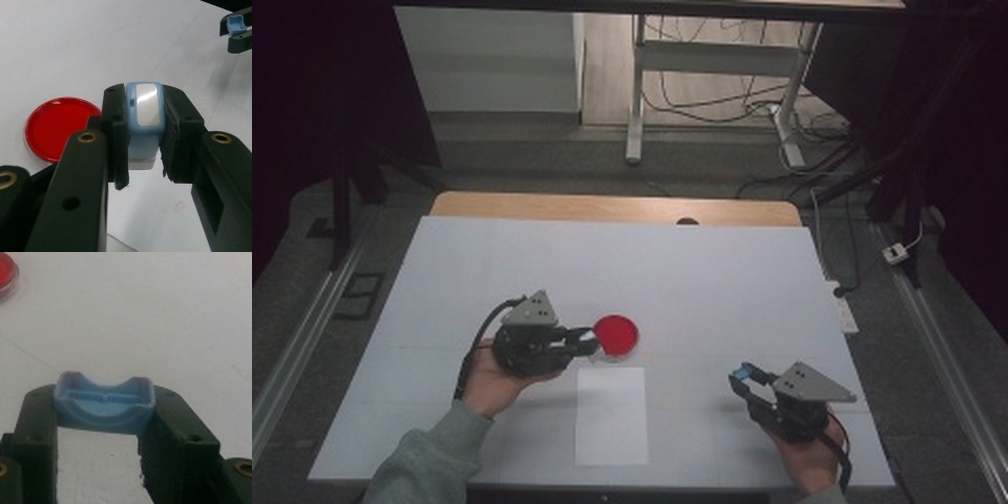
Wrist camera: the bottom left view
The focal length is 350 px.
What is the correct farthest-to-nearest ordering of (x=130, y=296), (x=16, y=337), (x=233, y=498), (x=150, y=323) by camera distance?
1. (x=130, y=296)
2. (x=150, y=323)
3. (x=16, y=337)
4. (x=233, y=498)

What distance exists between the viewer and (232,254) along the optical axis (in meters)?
0.39

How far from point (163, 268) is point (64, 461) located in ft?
0.76

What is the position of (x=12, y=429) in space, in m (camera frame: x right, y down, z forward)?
(-0.058, 0.026, 0.169)

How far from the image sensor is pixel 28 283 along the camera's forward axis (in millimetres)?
276

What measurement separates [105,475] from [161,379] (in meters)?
0.08

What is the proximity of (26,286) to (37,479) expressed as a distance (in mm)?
238

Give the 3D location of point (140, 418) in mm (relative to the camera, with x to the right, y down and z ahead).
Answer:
(3, 9, 84)

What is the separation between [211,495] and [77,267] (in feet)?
0.91

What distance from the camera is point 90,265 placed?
318 mm

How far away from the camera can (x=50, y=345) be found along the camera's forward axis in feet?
0.73

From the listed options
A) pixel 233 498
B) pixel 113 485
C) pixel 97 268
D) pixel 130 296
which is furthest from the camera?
pixel 97 268

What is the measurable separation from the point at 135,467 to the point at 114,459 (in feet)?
0.04

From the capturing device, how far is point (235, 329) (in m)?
0.28

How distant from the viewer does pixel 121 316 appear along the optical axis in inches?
10.41

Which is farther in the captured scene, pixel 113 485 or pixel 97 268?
pixel 97 268

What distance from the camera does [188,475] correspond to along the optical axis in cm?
6.8

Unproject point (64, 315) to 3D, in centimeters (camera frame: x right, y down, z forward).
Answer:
(-4.5, -4.6, 25.3)

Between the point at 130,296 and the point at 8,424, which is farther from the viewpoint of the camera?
the point at 130,296

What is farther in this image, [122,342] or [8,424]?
[122,342]

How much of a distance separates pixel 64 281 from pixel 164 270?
0.319 feet

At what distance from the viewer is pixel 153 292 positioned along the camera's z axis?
300 millimetres

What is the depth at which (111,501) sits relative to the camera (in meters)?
0.15
